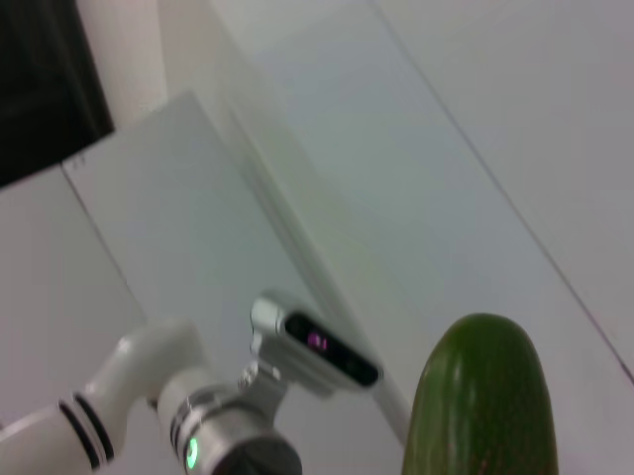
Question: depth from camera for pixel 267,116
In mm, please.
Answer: Roughly 1068 mm.

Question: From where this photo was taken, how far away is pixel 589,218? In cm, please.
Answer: The camera is 52.2 cm from pixel 589,218.

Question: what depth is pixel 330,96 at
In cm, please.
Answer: About 82.2 cm from the camera.

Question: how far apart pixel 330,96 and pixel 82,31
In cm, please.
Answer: Around 195.8 cm.

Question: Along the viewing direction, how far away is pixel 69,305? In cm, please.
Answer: Pixel 69,305 sits about 131.0 cm away.

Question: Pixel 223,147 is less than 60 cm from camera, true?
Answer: No

